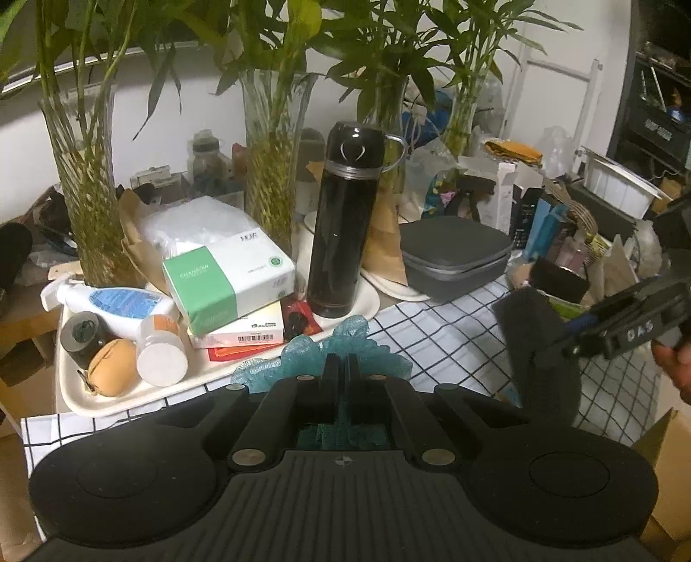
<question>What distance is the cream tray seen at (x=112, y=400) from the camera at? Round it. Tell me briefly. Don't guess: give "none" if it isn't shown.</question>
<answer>Approximately 25 centimeters.</answer>
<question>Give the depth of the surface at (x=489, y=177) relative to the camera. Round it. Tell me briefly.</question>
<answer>That's 57 centimeters.</answer>
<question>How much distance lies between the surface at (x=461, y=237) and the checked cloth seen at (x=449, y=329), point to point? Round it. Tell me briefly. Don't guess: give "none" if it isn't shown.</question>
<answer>It's about 16 centimeters.</answer>
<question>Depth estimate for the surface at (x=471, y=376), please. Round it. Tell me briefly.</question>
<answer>36 centimeters or so.</answer>
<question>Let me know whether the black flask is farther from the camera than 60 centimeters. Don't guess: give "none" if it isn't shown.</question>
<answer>no</answer>
